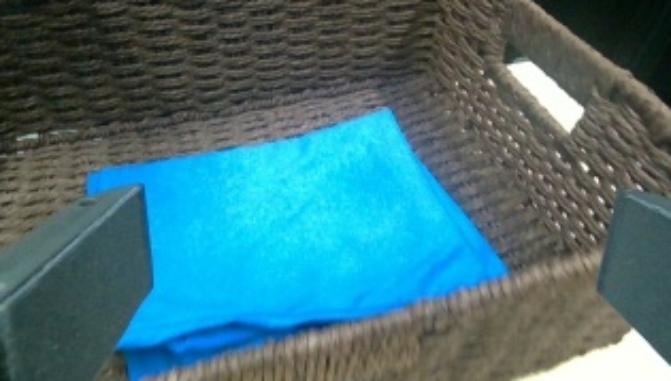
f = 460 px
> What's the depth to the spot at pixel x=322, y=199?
About 29.7cm
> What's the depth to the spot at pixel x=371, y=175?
About 30.5cm
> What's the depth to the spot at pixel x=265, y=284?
About 25.3cm
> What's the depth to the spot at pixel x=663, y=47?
About 124.9cm
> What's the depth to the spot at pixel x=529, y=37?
About 27.3cm
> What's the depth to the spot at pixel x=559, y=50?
About 25.4cm
